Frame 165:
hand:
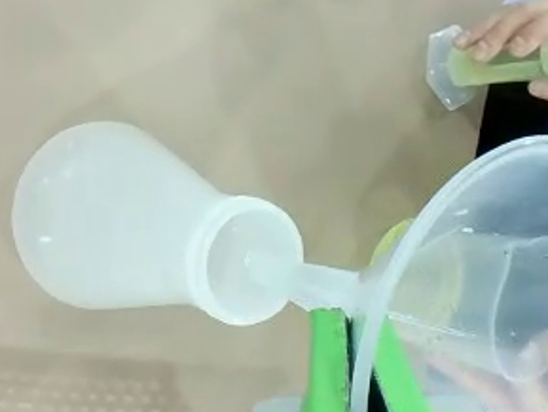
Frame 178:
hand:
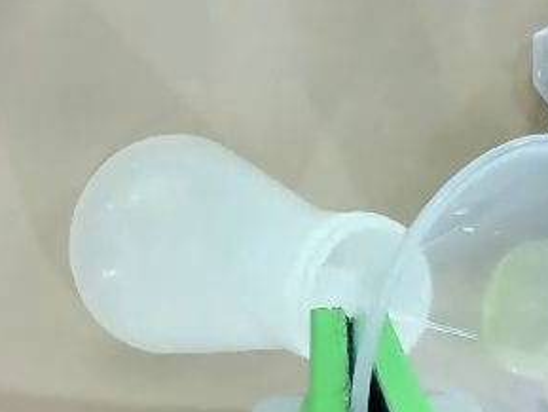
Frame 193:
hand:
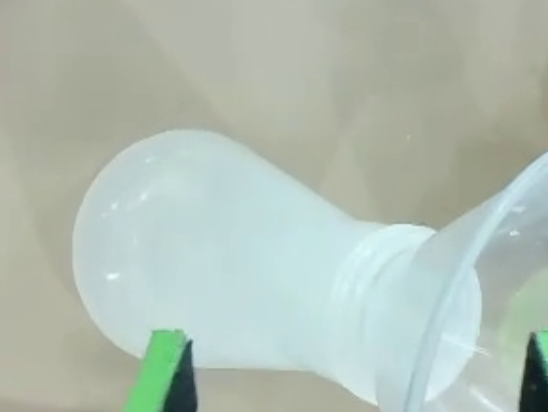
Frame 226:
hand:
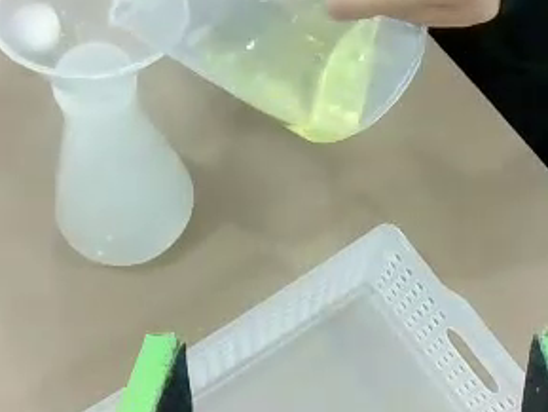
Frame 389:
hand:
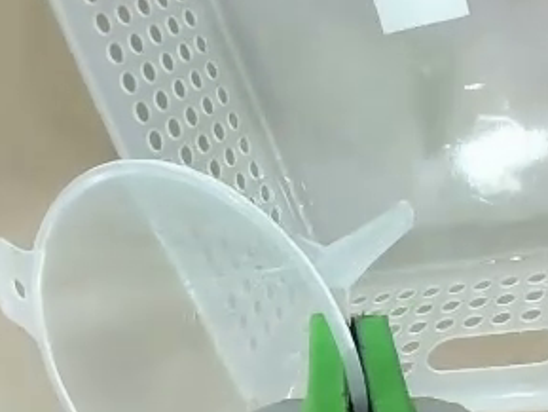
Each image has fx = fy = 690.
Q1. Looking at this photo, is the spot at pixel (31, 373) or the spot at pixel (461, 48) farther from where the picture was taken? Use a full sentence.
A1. Of the pair the spot at pixel (31, 373) and the spot at pixel (461, 48), the one farther out is the spot at pixel (31, 373).

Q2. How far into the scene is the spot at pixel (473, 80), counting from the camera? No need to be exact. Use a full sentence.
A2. Relative to the camera, the spot at pixel (473, 80) sits at a depth of 259 mm.

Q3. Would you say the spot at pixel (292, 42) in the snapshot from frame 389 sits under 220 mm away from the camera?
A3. No.

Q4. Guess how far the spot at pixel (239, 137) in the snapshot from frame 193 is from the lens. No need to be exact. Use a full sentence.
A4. The spot at pixel (239, 137) in the snapshot from frame 193 appears at a camera distance of 327 mm.

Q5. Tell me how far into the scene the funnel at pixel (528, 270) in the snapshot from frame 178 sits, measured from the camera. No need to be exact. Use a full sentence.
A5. The camera's distance to the funnel at pixel (528, 270) in the snapshot from frame 178 comes out to 187 mm.

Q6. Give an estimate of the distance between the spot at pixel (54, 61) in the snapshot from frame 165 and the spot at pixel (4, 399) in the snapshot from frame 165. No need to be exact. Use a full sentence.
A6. The real-world distance between the spot at pixel (54, 61) in the snapshot from frame 165 and the spot at pixel (4, 399) in the snapshot from frame 165 is approximately 193 mm.

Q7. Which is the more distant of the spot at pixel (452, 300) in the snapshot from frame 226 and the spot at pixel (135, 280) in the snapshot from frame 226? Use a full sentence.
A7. Checking the spot at pixel (452, 300) in the snapshot from frame 226 against the spot at pixel (135, 280) in the snapshot from frame 226, the farther from the camera turns out to be the spot at pixel (135, 280) in the snapshot from frame 226.

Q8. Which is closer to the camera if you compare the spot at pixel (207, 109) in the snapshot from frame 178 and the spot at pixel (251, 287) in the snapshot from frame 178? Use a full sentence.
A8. Of the spot at pixel (207, 109) in the snapshot from frame 178 and the spot at pixel (251, 287) in the snapshot from frame 178, the camera is closer to the spot at pixel (251, 287) in the snapshot from frame 178.

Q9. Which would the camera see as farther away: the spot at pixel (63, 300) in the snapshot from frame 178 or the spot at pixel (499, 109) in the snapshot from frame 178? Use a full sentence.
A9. Comparing how far the spot at pixel (63, 300) in the snapshot from frame 178 and the spot at pixel (499, 109) in the snapshot from frame 178 are from the camera, the farther is the spot at pixel (499, 109) in the snapshot from frame 178.

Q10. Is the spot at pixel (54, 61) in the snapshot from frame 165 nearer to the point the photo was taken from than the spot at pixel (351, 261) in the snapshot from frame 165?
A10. Yes.

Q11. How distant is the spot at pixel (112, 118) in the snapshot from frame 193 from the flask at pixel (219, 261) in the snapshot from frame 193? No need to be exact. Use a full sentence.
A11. The 3D distance between the flask at pixel (219, 261) in the snapshot from frame 193 and the spot at pixel (112, 118) in the snapshot from frame 193 comes to 82 mm.

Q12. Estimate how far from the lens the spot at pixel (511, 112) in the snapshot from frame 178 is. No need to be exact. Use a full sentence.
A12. The spot at pixel (511, 112) in the snapshot from frame 178 lies at roughly 451 mm from the camera.

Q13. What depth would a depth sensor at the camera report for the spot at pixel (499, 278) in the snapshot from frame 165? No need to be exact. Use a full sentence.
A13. Looking through the camera, the spot at pixel (499, 278) in the snapshot from frame 165 is about 189 mm away.

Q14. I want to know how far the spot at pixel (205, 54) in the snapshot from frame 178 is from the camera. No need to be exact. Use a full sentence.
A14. The spot at pixel (205, 54) in the snapshot from frame 178 appears at a camera distance of 343 mm.

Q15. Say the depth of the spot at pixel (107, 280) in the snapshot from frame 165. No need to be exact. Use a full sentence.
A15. The range from the camera to the spot at pixel (107, 280) in the snapshot from frame 165 is 308 mm.

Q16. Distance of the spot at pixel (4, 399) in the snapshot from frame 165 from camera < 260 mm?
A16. No.

